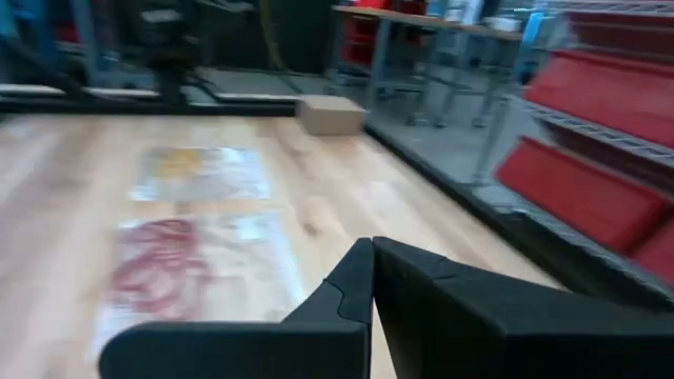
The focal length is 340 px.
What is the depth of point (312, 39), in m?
3.901
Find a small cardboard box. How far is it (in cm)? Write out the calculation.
Location: (331, 116)
Endpoints: (298, 115), (364, 115)
Apparent span = 364 - 298 = 66 px
True span: about 13.3 cm
Depth = focal length * true span / apparent span = 340 * 13.3 / 66 = 68.5 cm
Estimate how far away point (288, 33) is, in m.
3.826
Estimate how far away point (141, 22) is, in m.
0.446
